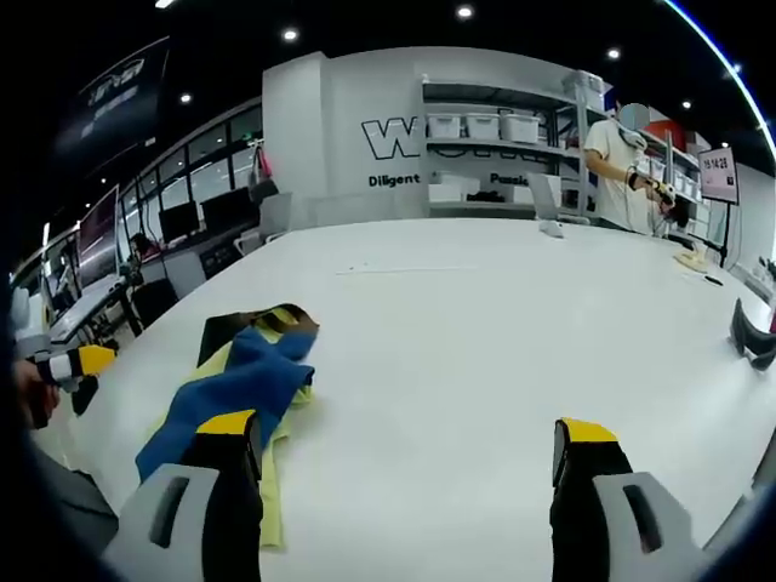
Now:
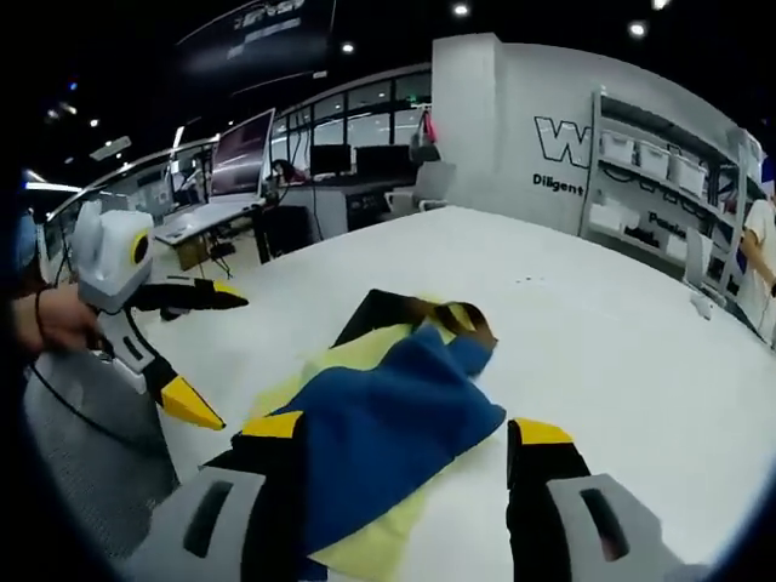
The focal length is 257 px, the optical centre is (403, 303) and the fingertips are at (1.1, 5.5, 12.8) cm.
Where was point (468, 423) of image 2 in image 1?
[278, 385]
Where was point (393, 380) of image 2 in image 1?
[223, 375]
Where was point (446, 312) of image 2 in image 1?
[272, 317]
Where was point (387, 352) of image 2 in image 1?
[226, 360]
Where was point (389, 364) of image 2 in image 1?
[227, 367]
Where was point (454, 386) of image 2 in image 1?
[260, 360]
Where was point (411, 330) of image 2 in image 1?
[235, 336]
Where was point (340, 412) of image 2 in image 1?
[193, 411]
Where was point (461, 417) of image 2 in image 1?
[271, 382]
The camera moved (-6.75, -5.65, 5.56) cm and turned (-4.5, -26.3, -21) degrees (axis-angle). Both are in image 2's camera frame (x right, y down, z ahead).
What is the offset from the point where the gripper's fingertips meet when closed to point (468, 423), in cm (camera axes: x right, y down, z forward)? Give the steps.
Match in image 1: (278, 385)
Lens distortion: too large to triangulate
Estimated depth ≈ 15.9 cm
Right of the camera ≈ 4.5 cm
Down from the camera ≈ 8.3 cm
From the fingertips = (right, down, depth) - fingertips = (4.5, 8.3, 15.9) - (1.1, 5.5, 12.8) = (3.4, 2.8, 3.1) cm
Between the fingers? no
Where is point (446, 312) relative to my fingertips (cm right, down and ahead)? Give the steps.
Match in image 1: (272, 317)
Lens distortion: too large to triangulate
Estimated depth ≈ 31.7 cm
Right of the camera = (x - centre x) · depth / focal length = (446 - 403) · 31.7 / 257 = 5.3 cm
Down from the camera = (y - centre y) · depth / focal length = (312 - 303) · 31.7 / 257 = 1.1 cm
From the fingertips = (right, down, depth) - fingertips = (5.3, 1.1, 31.7) - (1.1, 5.5, 12.8) = (4.2, -4.4, 18.9) cm
Between the fingers? no
